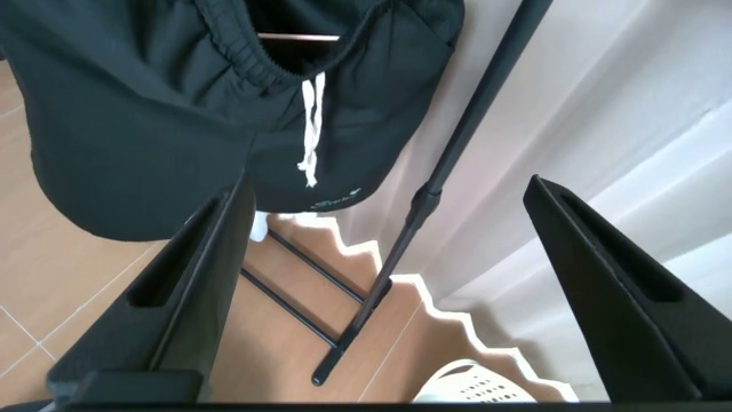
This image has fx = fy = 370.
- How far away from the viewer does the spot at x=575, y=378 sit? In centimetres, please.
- about 106.1 centimetres
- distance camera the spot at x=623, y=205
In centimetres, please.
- about 57.4 centimetres
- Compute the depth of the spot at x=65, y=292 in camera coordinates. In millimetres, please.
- about 1083 millimetres
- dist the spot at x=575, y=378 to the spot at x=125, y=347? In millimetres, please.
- about 1280 millimetres
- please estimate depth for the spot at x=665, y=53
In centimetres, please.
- about 42.2 centimetres
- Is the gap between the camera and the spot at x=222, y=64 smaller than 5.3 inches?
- no
